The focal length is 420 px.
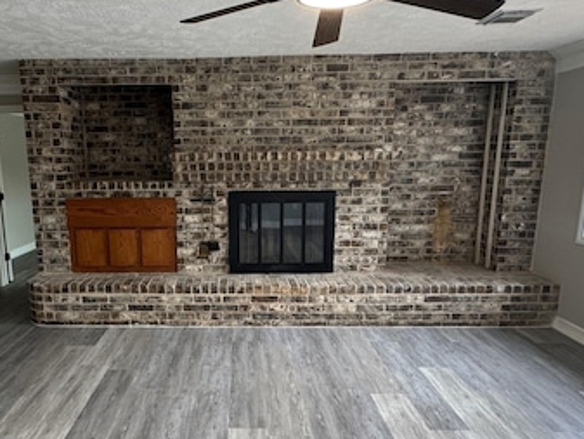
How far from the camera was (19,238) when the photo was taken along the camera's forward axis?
18.6ft

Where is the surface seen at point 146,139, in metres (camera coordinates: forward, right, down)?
(4.39, -1.62, -0.85)

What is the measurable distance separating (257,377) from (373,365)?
0.89 meters

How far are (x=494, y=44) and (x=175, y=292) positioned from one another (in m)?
3.51

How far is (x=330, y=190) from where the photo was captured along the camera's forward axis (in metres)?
4.31

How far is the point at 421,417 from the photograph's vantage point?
2553mm

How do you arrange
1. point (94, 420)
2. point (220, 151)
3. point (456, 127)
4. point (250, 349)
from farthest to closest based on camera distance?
point (456, 127) → point (220, 151) → point (250, 349) → point (94, 420)

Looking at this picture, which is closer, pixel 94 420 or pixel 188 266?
pixel 94 420

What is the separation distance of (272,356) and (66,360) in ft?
5.25

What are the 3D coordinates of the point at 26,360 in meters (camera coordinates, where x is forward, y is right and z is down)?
(2.90, -2.06, 1.09)

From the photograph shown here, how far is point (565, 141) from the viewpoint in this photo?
13.6 ft

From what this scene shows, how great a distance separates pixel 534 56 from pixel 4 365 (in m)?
5.23

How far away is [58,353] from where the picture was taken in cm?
304

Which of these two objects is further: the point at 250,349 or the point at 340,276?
the point at 340,276

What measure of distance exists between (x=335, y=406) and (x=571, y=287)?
257 centimetres

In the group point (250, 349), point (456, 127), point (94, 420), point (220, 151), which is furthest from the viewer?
point (456, 127)

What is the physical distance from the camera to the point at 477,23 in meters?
3.26

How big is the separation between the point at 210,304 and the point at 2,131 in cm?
377

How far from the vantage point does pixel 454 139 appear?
15.8ft

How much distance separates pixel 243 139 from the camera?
4119mm

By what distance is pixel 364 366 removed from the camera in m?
3.15

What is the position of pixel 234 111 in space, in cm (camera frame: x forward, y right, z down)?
(407, -60, -103)

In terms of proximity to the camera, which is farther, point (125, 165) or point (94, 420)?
point (125, 165)
